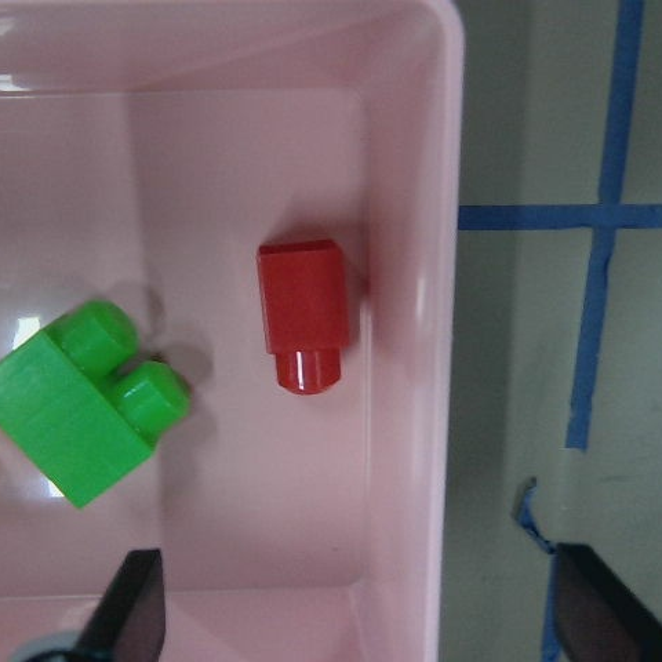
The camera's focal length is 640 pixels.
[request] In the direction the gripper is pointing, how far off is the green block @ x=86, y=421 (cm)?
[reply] 8.4 cm
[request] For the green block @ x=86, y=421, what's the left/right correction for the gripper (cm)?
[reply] 9.6 cm to the left
